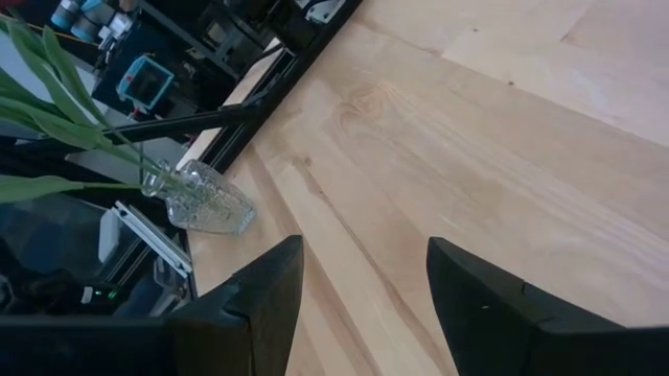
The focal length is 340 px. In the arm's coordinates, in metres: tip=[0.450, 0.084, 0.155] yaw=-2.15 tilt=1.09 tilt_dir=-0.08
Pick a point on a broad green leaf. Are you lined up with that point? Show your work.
Broad green leaf: at (19, 188)
Going straight down, the gripper lands at: (525, 317)
Gap right in the picture ~ -0.305 m
Gap up in the picture ~ 0.105 m
Picture right, in the arm's axes = (cos(yaw), sin(yaw)) = (cos(-2.15), sin(-2.15)) = (-0.547, -0.837)
Picture up, in the arm's axes = (-sin(yaw), cos(yaw)) = (0.837, -0.547)
Move = gap right * picture right + gap up * picture up = -0.305 * (-0.547, -0.837) + 0.105 * (0.837, -0.547) = (0.255, 0.198) m
New position = tip + move = (0.450, 0.084) + (0.255, 0.198) = (0.705, 0.282) m
Length of the move = sqrt(0.255**2 + 0.198**2) = 0.323 m
Lined up (within 0.02 m)? 0.323 >= 0.02, so no
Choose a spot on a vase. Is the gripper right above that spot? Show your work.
Vase: at (210, 208)
Going straight down, the gripper lands at: (525, 317)
Gap right in the picture ~ -0.294 m
Gap up in the picture ~ 0.147 m
Picture right, in the arm's axes = (cos(yaw), sin(yaw)) = (cos(-2.15), sin(-2.15)) = (-0.547, -0.837)
Picture up, in the arm's axes = (-sin(yaw), cos(yaw)) = (0.837, -0.547)
Move = gap right * picture right + gap up * picture up = -0.294 * (-0.547, -0.837) + 0.147 * (0.837, -0.547) = (0.284, 0.166) m
New position = tip + move = (0.450, 0.084) + (0.284, 0.166) = (0.734, 0.250) m
Length of the move = sqrt(0.284**2 + 0.166**2) = 0.329 m
Lined up (within 0.02 m)? 0.329 >= 0.02, so no
